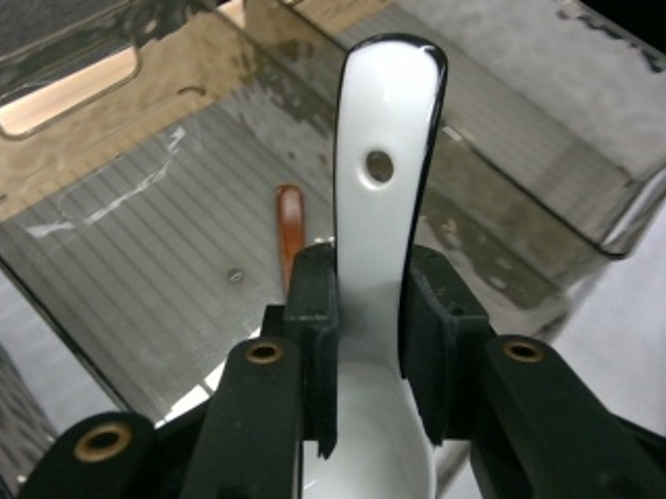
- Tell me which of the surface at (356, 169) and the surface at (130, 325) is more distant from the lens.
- the surface at (130, 325)
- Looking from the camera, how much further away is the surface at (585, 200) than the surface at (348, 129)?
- 22.7 cm
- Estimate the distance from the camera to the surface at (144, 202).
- 26.2 cm
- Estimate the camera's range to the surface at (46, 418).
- 20.6 cm
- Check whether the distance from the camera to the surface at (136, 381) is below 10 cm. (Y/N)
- N
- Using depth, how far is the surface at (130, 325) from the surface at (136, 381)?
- 2.9 cm
